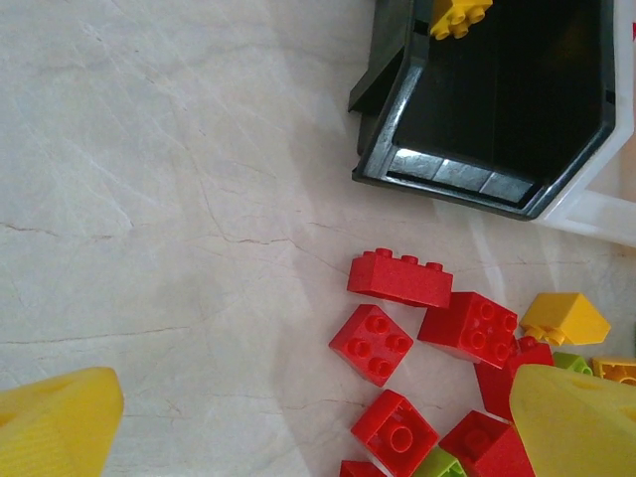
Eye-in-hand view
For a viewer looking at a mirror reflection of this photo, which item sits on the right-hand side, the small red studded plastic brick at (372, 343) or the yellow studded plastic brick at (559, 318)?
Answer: the small red studded plastic brick
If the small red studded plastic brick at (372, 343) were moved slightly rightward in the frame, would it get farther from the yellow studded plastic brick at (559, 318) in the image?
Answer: no
